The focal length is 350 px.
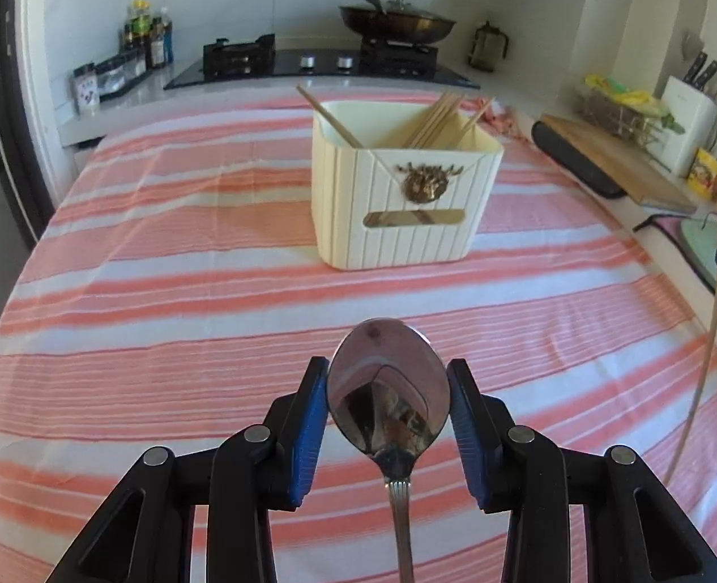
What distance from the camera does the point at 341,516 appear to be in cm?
18.5

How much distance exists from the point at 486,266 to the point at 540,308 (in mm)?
73

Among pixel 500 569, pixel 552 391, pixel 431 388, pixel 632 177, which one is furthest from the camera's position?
pixel 632 177

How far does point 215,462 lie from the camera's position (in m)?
0.069

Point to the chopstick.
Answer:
(707, 357)

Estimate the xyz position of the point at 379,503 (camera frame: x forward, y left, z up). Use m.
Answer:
(0.192, -0.011, -0.134)

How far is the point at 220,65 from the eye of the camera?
0.687m

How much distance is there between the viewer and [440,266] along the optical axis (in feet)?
1.138

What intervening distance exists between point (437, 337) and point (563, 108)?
884 millimetres

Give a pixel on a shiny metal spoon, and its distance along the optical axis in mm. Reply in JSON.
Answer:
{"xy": [388, 397], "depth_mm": 106}

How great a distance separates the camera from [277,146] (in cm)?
49.7

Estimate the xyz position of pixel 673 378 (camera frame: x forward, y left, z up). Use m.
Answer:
(0.254, -0.335, -0.100)

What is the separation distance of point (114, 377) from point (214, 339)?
9.6 cm

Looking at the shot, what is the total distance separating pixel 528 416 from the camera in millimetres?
236

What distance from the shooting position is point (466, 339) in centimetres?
28.4

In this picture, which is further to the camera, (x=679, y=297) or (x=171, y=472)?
(x=679, y=297)

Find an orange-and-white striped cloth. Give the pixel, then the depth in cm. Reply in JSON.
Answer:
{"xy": [163, 301], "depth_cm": 28.4}

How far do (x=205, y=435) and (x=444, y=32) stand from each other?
979mm

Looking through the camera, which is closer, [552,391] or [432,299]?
[552,391]

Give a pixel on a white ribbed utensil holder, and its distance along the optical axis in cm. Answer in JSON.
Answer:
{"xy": [407, 199], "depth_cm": 28.0}

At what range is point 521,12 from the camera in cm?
76.8
